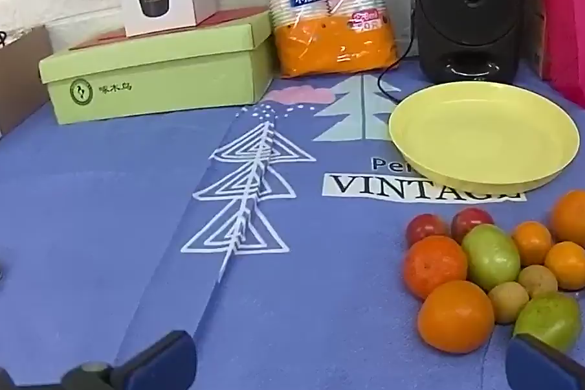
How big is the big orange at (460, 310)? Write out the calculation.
Physical size ≈ 4.3 cm
Edges: (438, 350), (476, 285)
Apparent size = √((476 - 438)² + (350 - 285)²) = 75 px
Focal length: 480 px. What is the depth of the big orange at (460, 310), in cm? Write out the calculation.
Distance = focal length × physical size / apparent size = 480 × 4.3 / 75 = 27.5 cm
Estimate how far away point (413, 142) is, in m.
0.457
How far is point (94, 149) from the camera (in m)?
0.482
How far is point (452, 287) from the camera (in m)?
0.274
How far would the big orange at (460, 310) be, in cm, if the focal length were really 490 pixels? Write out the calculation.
Distance = focal length × physical size / apparent size = 490 × 4.3 / 75 = 28.1 cm
